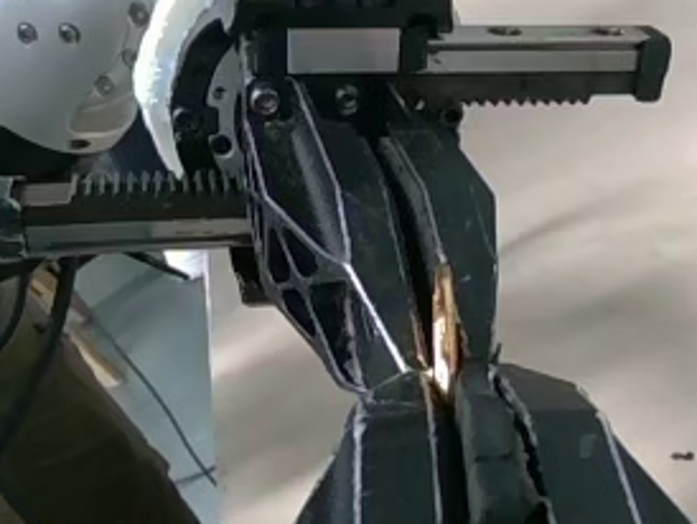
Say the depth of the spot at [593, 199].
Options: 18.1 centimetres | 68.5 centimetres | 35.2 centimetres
35.2 centimetres
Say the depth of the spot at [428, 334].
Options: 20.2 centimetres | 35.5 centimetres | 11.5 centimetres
11.5 centimetres
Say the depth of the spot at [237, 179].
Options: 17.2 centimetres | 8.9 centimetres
17.2 centimetres
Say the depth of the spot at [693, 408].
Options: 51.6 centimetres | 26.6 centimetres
26.6 centimetres
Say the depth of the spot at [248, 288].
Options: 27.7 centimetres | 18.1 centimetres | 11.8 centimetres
18.1 centimetres
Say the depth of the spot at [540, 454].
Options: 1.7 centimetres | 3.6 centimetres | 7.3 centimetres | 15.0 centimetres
7.3 centimetres
